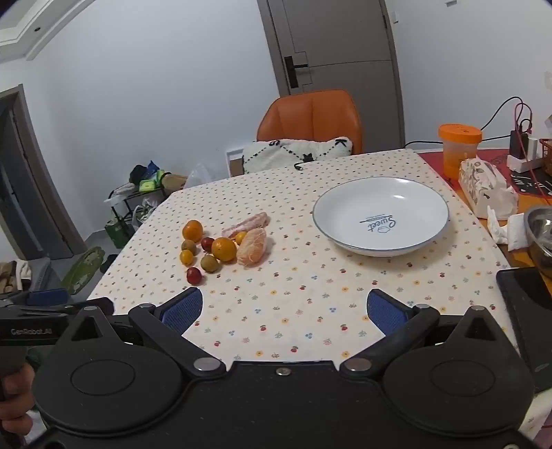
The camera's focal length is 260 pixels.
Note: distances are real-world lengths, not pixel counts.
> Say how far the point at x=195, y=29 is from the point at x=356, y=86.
The point at x=195, y=29 and the point at x=356, y=86 sit about 1.23 m from each other.
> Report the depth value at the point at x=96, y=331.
The range from the camera to the point at x=96, y=331 is 0.07 m.
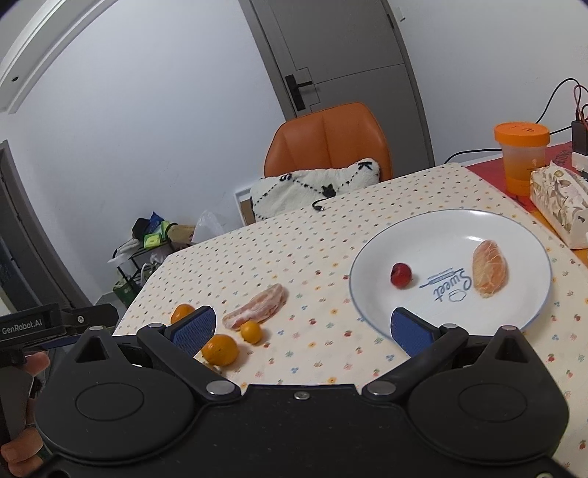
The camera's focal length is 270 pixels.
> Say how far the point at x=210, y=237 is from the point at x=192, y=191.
The point at x=210, y=237 and the point at x=192, y=191 sit about 0.39 m from each other.
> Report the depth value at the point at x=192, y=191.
The range from the camera to the point at x=192, y=191 is 1.78 m.
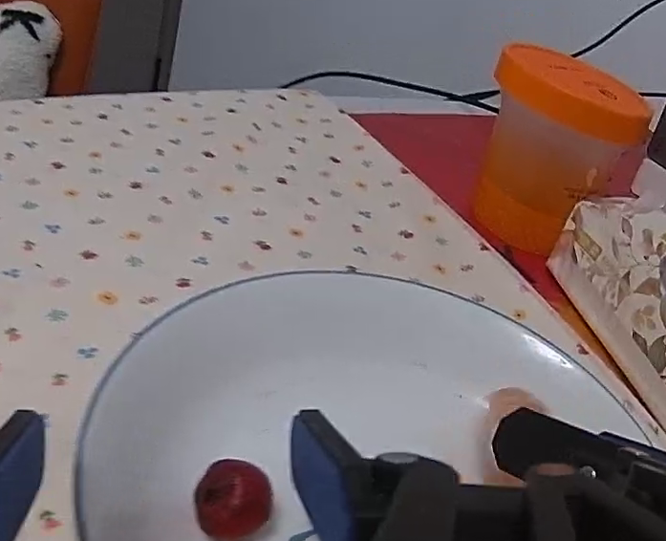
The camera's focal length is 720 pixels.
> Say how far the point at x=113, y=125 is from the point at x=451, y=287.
The point at x=113, y=125 and the point at x=451, y=287 sit about 0.22 m from each other.
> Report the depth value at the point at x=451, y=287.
The range from the camera to the point at x=451, y=287 is 0.36 m.
